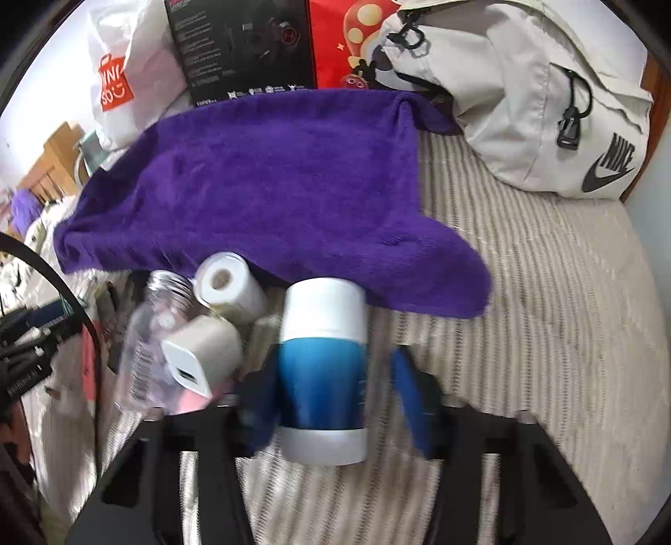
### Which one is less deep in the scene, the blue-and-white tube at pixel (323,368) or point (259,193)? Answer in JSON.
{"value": "blue-and-white tube at pixel (323,368)"}

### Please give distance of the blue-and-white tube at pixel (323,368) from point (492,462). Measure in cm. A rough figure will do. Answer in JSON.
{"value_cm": 10}

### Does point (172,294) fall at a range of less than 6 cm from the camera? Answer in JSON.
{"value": false}

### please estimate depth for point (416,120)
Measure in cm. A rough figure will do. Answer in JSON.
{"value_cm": 21}

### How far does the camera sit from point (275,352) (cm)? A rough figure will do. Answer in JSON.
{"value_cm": 11}

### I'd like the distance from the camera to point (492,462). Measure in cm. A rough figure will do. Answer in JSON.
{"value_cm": 9}

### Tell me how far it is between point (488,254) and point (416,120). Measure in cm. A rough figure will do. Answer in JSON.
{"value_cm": 16}

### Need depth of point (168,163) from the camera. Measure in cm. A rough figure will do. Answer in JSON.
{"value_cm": 22}

